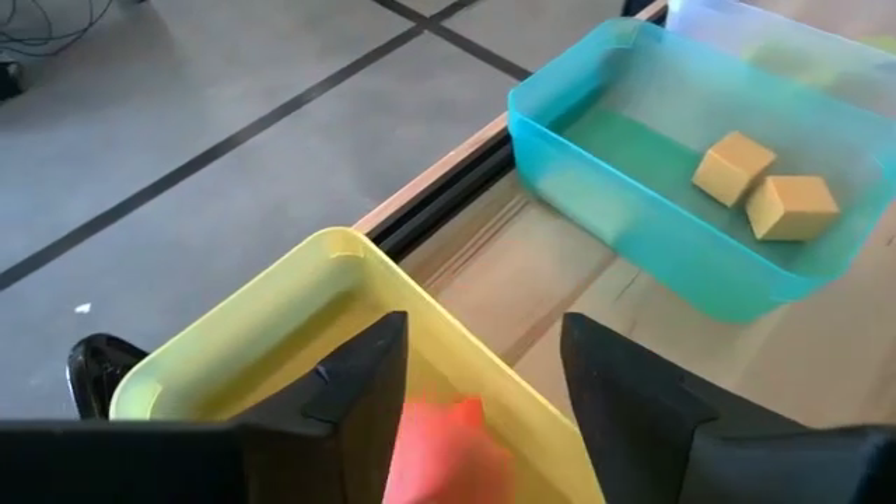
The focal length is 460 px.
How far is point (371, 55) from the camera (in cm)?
193.3
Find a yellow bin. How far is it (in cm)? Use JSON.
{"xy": [331, 287], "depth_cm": 25.2}
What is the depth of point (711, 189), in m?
0.293
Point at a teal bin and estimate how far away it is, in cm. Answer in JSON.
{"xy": [626, 107], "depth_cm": 34.5}
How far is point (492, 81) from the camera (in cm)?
177.9
